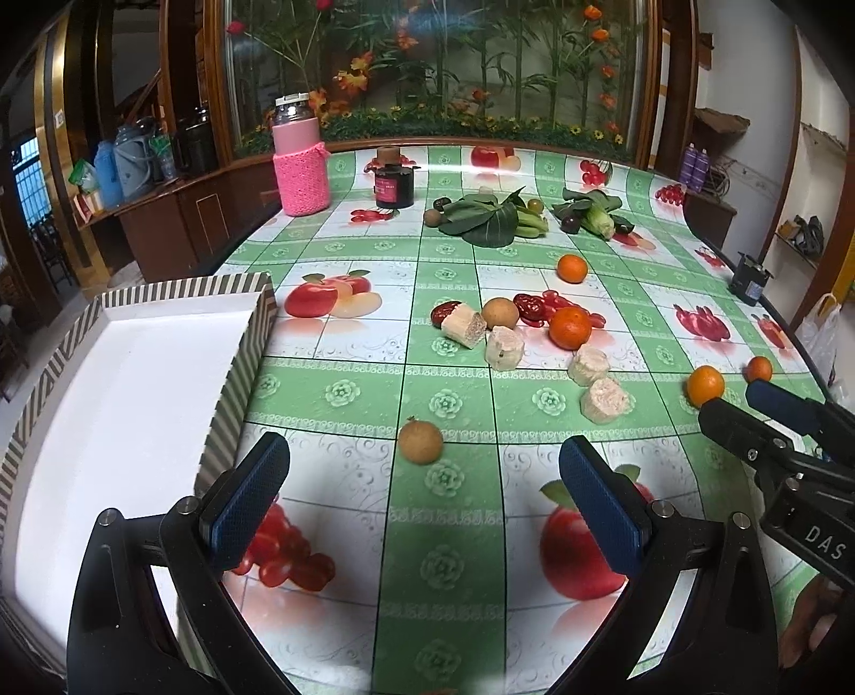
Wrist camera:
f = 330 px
**Before I do anything, I need to know how wide the small tan round fruit at pixel (420, 440) is. (Unit: cm)**
Side to side, the width of the small tan round fruit at pixel (420, 440) is about 2 cm.

**Give me the depth of the small brown round fruit at pixel (432, 215). (Unit: cm)**
From the viewpoint of this photo, the small brown round fruit at pixel (432, 215) is 38 cm away.

**I'd like the distance from the camera to the small tan round fruit at pixel (420, 440). (Unit: cm)**
The estimated depth of the small tan round fruit at pixel (420, 440) from the camera is 16 cm.

**Next, the distance between the small brown round fruit at pixel (432, 215) and the small tan round fruit at pixel (420, 440). (Unit: cm)**
The distance from the small brown round fruit at pixel (432, 215) to the small tan round fruit at pixel (420, 440) is 30 cm.

